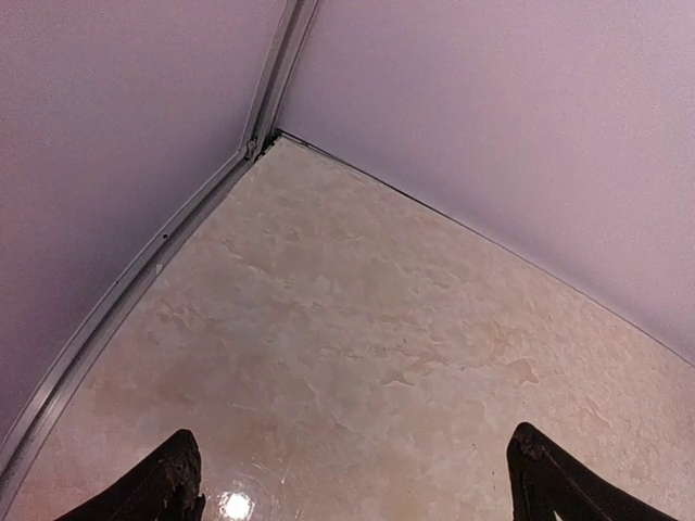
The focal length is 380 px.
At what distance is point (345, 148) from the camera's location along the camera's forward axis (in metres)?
0.483

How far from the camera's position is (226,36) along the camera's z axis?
267 mm

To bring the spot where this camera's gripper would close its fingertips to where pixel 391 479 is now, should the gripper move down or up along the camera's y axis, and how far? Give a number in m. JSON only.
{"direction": "down", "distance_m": 0.094}

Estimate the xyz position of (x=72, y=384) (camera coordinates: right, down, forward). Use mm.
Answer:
(-172, 77, 187)

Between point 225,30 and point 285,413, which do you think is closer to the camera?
point 285,413

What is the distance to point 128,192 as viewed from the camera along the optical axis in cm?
24.6

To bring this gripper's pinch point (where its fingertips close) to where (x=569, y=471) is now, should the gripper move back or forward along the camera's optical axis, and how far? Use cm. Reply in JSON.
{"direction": "back", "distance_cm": 3.0}

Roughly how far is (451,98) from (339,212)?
0.190 m

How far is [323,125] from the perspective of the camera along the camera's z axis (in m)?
0.469

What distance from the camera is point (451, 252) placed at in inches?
16.85

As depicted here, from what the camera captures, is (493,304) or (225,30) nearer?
(225,30)

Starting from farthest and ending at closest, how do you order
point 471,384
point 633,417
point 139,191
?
point 633,417, point 471,384, point 139,191

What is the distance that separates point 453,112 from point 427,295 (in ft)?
0.728

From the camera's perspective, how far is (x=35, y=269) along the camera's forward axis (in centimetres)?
16.8

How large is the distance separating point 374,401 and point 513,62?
37.7 centimetres

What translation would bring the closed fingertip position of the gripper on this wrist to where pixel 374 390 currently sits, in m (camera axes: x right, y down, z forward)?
(0.017, 0.044, 0.177)

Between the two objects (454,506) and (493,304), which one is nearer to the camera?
(454,506)

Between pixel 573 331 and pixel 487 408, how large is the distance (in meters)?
0.216

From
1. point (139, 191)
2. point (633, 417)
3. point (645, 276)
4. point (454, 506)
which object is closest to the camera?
point (454, 506)

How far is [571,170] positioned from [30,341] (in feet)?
1.856

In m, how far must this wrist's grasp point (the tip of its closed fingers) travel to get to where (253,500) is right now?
0.139

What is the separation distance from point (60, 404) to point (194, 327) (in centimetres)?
10.8

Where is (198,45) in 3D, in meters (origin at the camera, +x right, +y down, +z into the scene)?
(-0.110, -0.159, 0.236)

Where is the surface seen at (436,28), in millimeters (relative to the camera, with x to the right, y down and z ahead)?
(96, -255, 361)

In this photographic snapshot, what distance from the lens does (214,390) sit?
0.739 feet

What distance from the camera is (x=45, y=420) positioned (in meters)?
0.165

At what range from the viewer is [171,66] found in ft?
0.719
